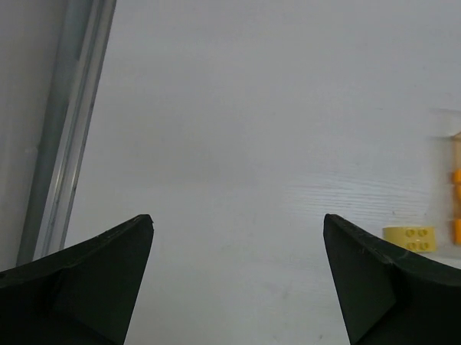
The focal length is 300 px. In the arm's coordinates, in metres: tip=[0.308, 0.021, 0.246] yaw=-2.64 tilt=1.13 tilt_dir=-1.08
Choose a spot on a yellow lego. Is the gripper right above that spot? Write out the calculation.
Yellow lego: at (414, 239)
Going straight down, the gripper lands at: (237, 245)
Gap right in the picture ≈ 0.219 m
Gap up in the picture ≈ 0.006 m
Picture right, in the arm's axes = (cos(yaw), sin(yaw)) = (cos(-2.64), sin(-2.64)) = (-0.877, -0.481)
Picture up, in the arm's axes = (-sin(yaw), cos(yaw)) = (0.481, -0.877)
Move = gap right · picture right + gap up · picture up = 0.219 · (-0.877, -0.481) + 0.006 · (0.481, -0.877) = (-0.189, -0.111) m
New position = tip + move = (0.308, 0.021) + (-0.189, -0.111) = (0.119, -0.090) m
Distance to move = √((-0.189)² + (-0.111)²) = 0.219 m
Lined up (within 0.02 m)? 0.219 ≥ 0.02, so no
